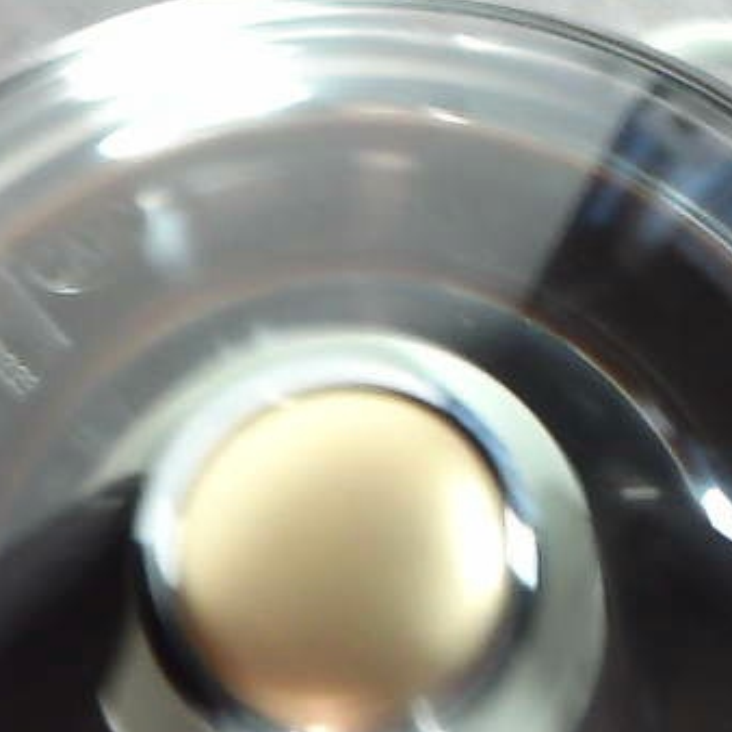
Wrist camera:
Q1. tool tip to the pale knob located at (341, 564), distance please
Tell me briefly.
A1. The pale knob located at (341, 564) is 0.020 m away.

